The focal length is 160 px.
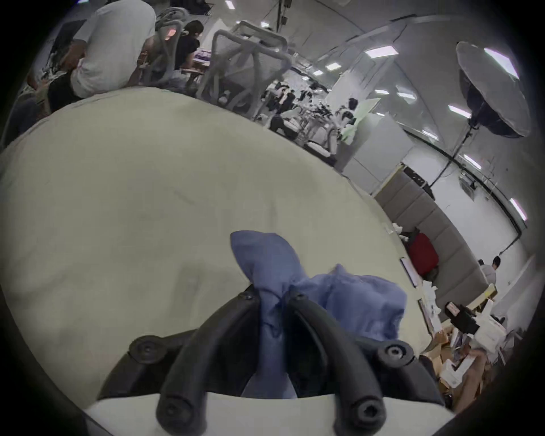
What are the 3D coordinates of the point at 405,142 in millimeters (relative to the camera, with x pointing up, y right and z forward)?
(1583, 2769, 2379)

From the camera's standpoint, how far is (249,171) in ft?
1.264

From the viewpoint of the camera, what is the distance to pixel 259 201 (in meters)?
0.317

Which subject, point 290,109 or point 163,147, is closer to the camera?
point 163,147

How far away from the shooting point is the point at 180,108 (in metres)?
0.491

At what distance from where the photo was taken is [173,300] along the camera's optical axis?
0.129 meters

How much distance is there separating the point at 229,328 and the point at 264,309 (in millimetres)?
31

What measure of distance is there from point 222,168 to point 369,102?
14.035 feet

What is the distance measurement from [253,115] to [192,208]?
3.680 ft

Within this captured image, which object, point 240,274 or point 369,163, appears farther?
point 369,163

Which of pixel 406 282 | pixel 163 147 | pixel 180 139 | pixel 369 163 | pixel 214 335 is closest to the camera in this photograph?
pixel 214 335

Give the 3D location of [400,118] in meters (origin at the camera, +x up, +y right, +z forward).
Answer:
(4.361, 5.552, 4.689)

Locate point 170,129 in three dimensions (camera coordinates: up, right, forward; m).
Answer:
(0.248, -0.284, 0.345)

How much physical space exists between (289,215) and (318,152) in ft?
9.276

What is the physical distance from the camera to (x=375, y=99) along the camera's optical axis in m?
2.543

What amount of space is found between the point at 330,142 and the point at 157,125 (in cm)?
308.4

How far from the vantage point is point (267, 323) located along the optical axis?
0.274 feet

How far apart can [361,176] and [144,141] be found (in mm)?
3640

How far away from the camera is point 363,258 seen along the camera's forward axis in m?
0.389

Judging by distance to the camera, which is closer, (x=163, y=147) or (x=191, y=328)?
(x=191, y=328)

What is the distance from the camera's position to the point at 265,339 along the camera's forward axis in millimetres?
78

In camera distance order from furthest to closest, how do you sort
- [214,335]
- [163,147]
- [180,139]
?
[180,139]
[163,147]
[214,335]

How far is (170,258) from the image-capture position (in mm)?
156
